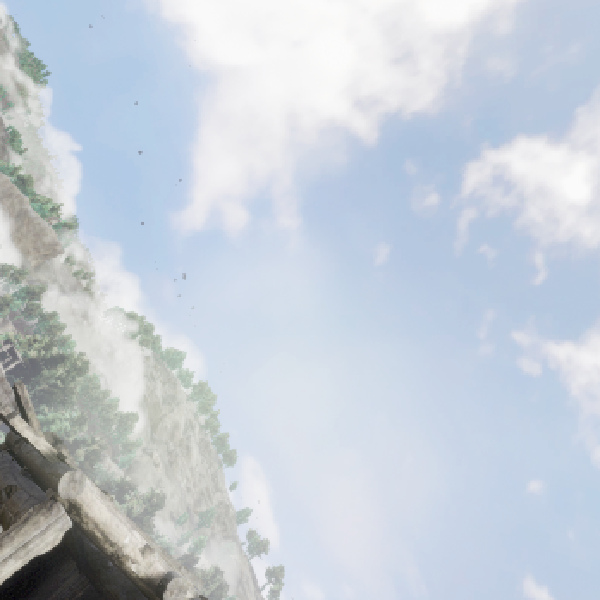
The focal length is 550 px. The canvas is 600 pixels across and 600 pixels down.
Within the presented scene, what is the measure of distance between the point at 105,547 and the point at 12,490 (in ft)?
6.05

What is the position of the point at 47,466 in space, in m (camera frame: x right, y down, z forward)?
(-3.28, 2.03, 7.47)

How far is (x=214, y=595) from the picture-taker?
82395 mm

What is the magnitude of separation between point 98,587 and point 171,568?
231 centimetres

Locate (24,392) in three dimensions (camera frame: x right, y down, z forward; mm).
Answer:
(-4796, 1479, 9814)

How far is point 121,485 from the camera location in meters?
69.6

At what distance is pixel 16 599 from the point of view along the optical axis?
34.7 feet

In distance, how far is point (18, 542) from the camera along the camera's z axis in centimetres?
662

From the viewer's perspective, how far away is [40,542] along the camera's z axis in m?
6.74

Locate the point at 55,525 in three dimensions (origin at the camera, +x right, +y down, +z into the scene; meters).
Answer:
(-2.85, 2.49, 6.84)

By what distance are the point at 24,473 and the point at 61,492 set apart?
95.8 inches

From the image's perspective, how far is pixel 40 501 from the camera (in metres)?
7.02

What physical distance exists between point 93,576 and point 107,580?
0.54 meters

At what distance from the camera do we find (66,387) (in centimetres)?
7719

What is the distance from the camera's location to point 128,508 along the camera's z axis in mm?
67050

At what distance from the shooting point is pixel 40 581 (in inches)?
420
